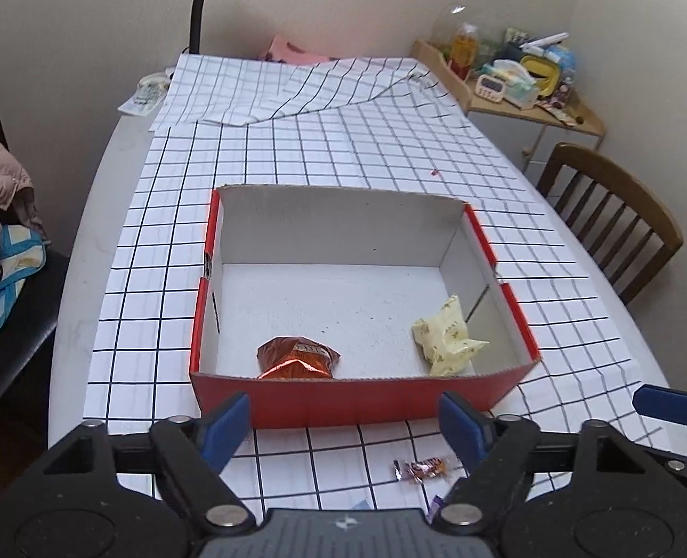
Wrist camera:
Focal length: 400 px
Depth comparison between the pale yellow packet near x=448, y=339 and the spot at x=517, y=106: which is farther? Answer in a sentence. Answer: The spot at x=517, y=106 is further.
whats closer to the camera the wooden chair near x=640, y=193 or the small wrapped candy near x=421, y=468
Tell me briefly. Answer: The small wrapped candy.
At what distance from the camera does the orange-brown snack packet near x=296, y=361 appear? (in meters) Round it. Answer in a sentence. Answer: The orange-brown snack packet near x=296, y=361 sits about 0.32 m away.
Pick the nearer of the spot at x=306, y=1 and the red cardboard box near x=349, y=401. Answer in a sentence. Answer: The red cardboard box near x=349, y=401 is nearer.
